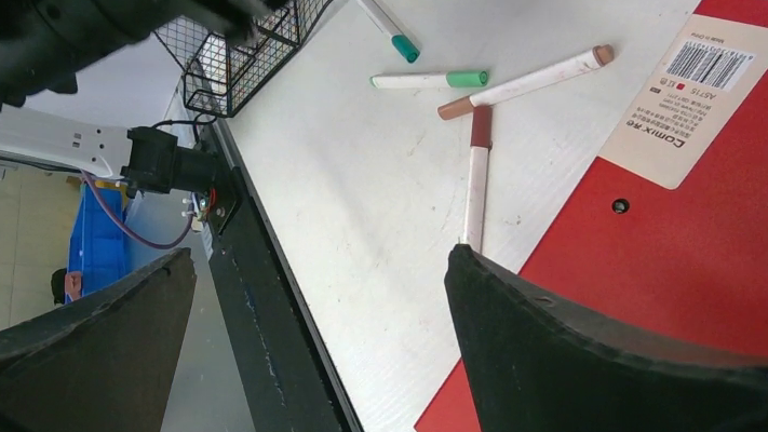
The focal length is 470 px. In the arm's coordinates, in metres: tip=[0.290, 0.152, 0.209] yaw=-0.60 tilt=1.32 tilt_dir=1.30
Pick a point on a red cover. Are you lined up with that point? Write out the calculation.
Red cover: pixel (671, 265)
Going straight down, the gripper lands at: (587, 290)
Error right in the picture ~ 0.047 m
Error up in the picture ~ 0.006 m
Picture right, in the arm's axes = (cos(yaw), sin(yaw)) = (cos(-0.60), sin(-0.60)) = (0.825, -0.565)
Picture up, in the arm's axes = (-sin(yaw), cos(yaw)) = (0.565, 0.825)
Move = error right * picture right + error up * picture up = 0.047 * (0.825, -0.565) + 0.006 * (0.565, 0.825) = (0.042, -0.022) m
New position = tip + move = (0.290, 0.152) + (0.042, -0.022) = (0.332, 0.130) m
Distance to move = sqrt(0.042**2 + (-0.022)**2) = 0.047 m
Lined up (within 0.02 m)? 0.047 >= 0.02, so no
